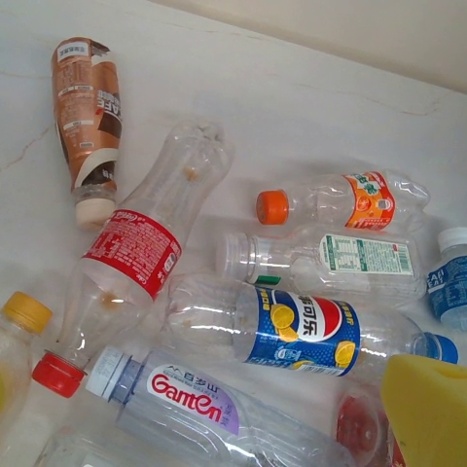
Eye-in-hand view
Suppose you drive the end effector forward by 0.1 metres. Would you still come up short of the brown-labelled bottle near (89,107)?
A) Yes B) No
A)
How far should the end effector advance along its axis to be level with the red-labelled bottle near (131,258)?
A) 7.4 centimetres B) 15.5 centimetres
B)
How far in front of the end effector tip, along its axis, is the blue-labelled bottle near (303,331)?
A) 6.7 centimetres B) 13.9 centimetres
B)
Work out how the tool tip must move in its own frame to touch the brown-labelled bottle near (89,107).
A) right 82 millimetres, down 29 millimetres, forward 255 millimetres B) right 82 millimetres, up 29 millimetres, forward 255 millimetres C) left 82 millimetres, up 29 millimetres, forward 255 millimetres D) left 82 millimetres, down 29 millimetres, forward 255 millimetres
C)
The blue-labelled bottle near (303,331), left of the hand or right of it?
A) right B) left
A)
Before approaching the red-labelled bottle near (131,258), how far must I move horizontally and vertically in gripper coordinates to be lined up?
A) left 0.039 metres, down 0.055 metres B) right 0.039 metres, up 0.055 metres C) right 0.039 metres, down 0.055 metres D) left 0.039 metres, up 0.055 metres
A)
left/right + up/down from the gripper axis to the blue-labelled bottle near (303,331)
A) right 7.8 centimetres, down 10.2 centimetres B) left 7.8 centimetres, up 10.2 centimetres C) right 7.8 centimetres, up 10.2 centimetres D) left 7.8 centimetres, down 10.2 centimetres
A)
